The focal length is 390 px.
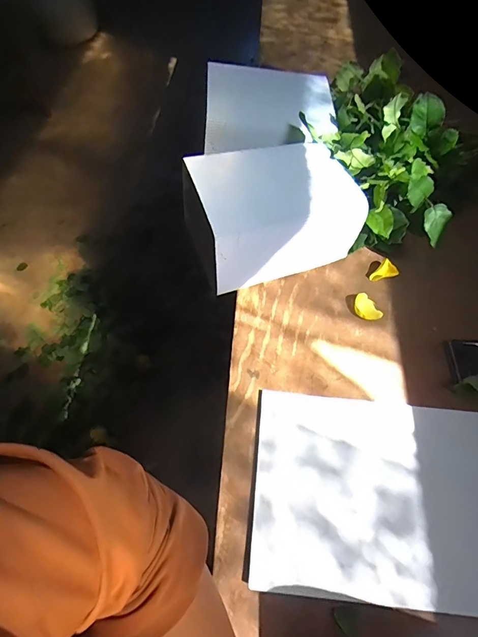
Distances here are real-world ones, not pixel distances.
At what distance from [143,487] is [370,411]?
1.069 ft

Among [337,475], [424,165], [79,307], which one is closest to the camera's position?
[337,475]

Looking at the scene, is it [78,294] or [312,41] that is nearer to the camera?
[312,41]

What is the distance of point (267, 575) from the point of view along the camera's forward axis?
0.395 m

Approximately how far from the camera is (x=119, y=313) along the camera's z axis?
59.54 inches

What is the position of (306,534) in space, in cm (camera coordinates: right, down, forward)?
(7.3, 23.1, 41.9)

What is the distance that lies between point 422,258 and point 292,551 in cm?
45.8

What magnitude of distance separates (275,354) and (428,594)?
301mm

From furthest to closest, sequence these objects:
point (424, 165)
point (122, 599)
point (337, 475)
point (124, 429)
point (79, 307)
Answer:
point (79, 307) → point (124, 429) → point (424, 165) → point (337, 475) → point (122, 599)

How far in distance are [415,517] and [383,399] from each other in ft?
0.439

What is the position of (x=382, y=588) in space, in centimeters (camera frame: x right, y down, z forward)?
(14.4, 27.2, 39.4)

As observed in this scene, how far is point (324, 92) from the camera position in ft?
2.132

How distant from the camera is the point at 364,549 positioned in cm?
41.1

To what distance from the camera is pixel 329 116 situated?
0.626 meters

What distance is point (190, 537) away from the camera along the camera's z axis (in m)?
0.256

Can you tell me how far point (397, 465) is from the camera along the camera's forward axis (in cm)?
45.1

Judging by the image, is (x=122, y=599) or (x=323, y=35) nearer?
(x=122, y=599)

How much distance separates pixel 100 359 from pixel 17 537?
4.392 ft

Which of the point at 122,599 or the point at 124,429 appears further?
the point at 124,429

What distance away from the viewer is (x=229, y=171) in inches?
22.40

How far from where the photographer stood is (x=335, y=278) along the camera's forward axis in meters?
0.595

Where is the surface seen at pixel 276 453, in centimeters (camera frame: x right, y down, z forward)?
(4.4, 15.8, 46.0)

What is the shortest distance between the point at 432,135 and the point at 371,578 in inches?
23.22
